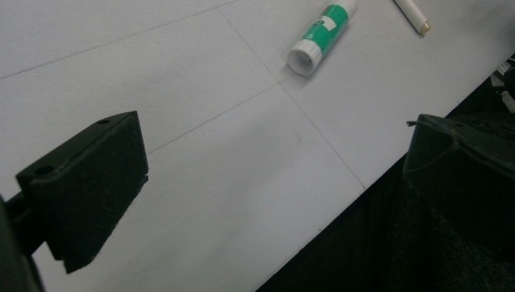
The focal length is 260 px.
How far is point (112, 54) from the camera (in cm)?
19.2
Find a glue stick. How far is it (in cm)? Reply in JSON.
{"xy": [321, 35], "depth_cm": 21.4}
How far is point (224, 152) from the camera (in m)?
0.182
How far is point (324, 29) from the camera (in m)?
0.217
